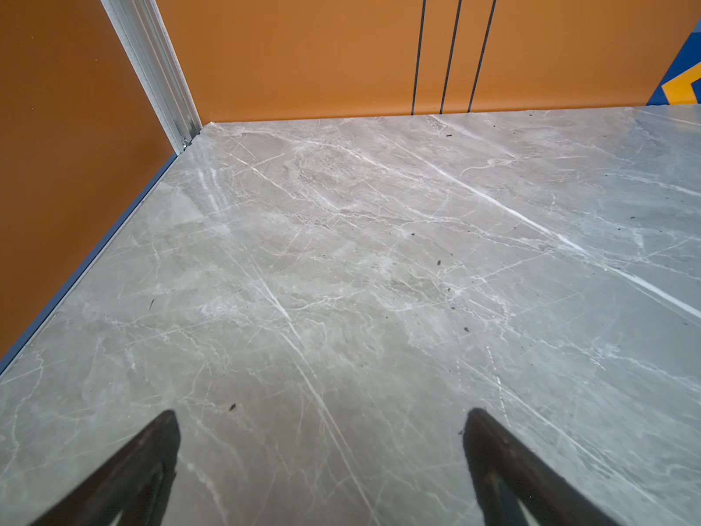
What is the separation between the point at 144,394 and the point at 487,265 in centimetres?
24.3

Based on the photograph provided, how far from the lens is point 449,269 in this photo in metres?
0.224

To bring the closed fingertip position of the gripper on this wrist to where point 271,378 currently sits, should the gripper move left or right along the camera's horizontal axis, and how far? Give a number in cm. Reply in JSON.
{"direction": "left", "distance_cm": 4.0}

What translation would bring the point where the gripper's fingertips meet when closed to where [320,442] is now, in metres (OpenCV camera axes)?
(-0.007, 0.038, 0.060)

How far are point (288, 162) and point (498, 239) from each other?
0.739 ft

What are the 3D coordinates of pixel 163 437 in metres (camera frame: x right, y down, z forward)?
(-0.054, 0.047, 0.081)

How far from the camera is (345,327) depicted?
0.197 m

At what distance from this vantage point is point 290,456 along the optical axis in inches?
5.95

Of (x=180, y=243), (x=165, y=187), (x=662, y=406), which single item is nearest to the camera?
(x=662, y=406)

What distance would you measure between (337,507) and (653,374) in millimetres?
179

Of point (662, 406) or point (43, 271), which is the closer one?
point (662, 406)

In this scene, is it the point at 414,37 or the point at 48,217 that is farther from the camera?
the point at 414,37

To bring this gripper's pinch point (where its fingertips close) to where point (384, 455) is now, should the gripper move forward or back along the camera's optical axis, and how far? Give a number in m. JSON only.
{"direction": "forward", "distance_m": 0.057}

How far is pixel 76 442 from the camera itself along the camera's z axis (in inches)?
6.14

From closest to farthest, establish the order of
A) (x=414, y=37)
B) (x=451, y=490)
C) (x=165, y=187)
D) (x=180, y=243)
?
(x=451, y=490), (x=180, y=243), (x=165, y=187), (x=414, y=37)

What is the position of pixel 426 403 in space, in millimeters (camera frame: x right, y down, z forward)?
(41, 72, 167)

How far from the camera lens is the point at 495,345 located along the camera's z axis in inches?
7.34

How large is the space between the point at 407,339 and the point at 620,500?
0.109 metres

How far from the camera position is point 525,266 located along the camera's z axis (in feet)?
0.733

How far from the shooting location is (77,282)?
0.232 m

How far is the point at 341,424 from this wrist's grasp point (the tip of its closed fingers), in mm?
73

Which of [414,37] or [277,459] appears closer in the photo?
[277,459]

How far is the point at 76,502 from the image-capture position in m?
0.056

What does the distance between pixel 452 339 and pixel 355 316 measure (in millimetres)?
63

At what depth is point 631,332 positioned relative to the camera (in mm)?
189

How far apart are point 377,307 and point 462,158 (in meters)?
0.197

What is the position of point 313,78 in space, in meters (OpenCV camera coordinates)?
(-0.051, -0.233, 0.392)
